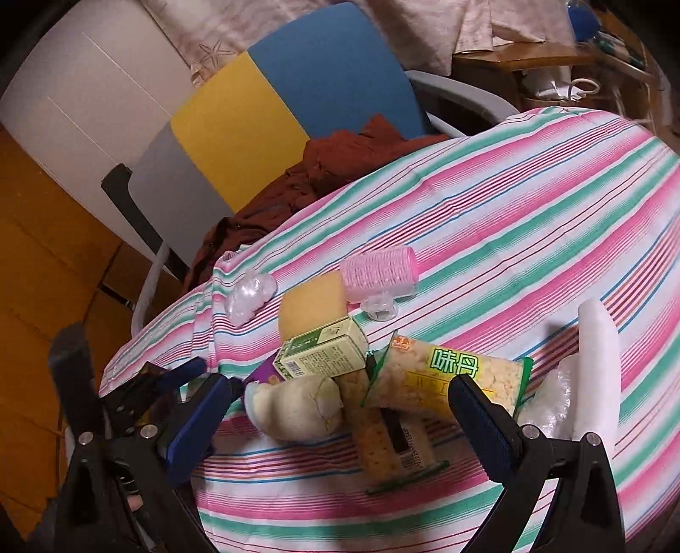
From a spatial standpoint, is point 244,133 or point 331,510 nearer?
point 331,510

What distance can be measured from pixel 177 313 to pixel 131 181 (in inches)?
32.65

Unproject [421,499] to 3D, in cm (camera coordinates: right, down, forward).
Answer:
(5.6, 13.6, 13.2)

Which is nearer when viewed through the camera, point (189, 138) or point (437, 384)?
point (437, 384)

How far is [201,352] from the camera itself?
0.33 m

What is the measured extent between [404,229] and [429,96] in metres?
0.68

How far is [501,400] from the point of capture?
0.13 metres

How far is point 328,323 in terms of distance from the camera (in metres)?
0.21

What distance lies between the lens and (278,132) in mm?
677

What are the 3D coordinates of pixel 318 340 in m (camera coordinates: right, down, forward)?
(-0.015, 0.031, 0.195)

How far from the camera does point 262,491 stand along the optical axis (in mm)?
185

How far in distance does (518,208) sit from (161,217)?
1150 mm

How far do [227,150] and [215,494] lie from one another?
89.1 cm

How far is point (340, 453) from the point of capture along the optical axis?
0.18m

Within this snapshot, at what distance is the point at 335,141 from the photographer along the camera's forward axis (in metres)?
0.35

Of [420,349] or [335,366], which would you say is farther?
[335,366]

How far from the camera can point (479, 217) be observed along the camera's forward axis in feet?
0.73

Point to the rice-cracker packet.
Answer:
[447, 375]
